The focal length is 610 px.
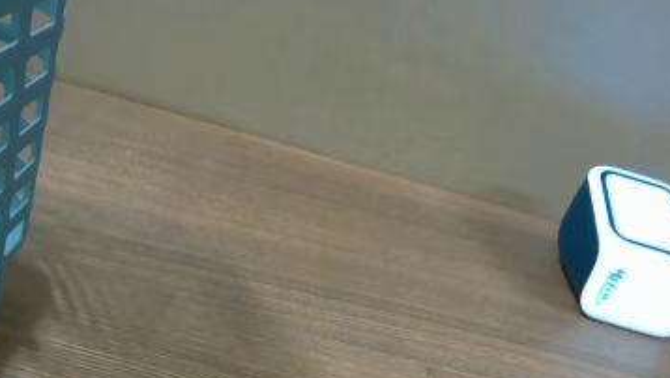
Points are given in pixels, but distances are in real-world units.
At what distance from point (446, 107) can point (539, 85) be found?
0.09 meters

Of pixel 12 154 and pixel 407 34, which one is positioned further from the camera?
pixel 407 34

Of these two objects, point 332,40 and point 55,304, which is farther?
point 332,40

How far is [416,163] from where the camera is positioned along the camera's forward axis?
629 mm

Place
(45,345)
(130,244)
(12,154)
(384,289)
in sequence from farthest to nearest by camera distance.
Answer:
(384,289), (130,244), (45,345), (12,154)

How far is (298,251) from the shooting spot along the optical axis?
0.46 m

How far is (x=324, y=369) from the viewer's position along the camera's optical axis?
35.2cm

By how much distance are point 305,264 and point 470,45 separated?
27.2cm

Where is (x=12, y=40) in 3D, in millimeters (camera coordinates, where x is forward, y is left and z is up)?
(237, 128, 59)

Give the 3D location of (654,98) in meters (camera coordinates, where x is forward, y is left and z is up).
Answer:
(0.587, -0.293, 0.083)

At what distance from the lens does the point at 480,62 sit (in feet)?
1.91

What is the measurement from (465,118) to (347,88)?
118 mm

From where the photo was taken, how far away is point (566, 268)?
541mm

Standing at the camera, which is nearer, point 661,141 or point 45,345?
point 45,345

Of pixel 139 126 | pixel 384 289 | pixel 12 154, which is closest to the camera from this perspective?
pixel 12 154

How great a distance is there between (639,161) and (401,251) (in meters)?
0.28

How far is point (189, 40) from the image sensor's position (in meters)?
0.59

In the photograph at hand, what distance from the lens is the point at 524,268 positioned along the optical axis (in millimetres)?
534

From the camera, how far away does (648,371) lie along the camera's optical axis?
1.470 ft

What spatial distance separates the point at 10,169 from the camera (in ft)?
0.86

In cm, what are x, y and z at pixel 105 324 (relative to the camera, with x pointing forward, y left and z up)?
(33.2, 13.0, -7.7)

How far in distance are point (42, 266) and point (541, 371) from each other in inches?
13.05

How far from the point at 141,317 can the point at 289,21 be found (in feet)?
1.09
